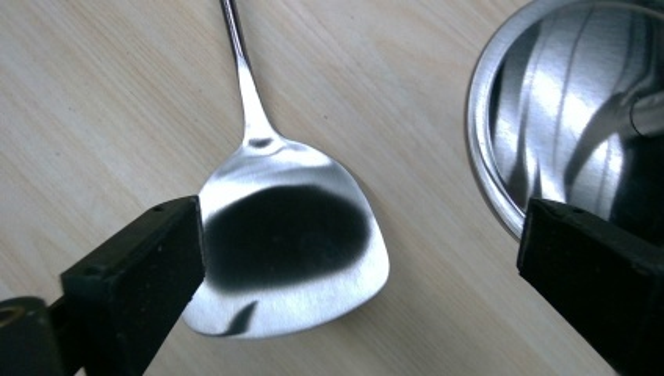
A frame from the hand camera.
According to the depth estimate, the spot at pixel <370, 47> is 16.6 centimetres from the camera.
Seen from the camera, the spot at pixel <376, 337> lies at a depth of 15.6 centimetres.
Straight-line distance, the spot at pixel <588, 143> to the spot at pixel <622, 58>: 4.6 centimetres.
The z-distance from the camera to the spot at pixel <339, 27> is 16.6 centimetres.
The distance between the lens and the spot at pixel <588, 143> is 16.3 centimetres.
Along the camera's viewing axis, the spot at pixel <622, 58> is 16.6 centimetres out.
